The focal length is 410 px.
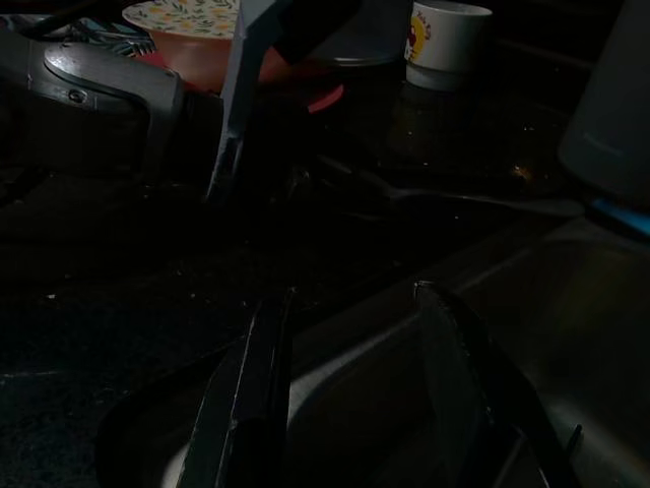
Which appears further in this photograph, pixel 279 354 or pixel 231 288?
pixel 231 288

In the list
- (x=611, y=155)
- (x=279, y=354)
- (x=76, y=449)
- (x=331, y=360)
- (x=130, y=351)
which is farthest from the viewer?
(x=611, y=155)

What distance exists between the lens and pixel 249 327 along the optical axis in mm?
97

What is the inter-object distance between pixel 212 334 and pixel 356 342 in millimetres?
78

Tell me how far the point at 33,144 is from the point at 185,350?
4.56 inches

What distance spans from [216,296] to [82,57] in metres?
0.12

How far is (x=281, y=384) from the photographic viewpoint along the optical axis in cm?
7.6

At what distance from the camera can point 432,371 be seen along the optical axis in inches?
3.63

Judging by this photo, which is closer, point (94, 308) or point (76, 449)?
point (76, 449)

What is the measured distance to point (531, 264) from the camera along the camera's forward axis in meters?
0.31

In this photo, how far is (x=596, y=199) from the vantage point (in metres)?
0.32

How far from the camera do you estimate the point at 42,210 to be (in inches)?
8.95

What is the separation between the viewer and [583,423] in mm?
369

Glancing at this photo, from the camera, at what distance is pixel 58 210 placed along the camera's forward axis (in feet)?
0.75

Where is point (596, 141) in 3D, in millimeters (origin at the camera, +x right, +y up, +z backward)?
(201, 70, -300)

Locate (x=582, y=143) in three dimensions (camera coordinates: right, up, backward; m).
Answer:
(0.197, 0.070, -0.310)

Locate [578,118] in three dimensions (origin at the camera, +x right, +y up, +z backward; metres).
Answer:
(0.196, 0.091, -0.314)

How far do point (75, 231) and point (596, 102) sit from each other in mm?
355

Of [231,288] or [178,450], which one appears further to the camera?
[231,288]

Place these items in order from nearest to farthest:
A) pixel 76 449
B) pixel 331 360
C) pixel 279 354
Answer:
pixel 279 354 → pixel 76 449 → pixel 331 360

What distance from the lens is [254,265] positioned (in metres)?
0.22

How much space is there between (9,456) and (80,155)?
0.12 m
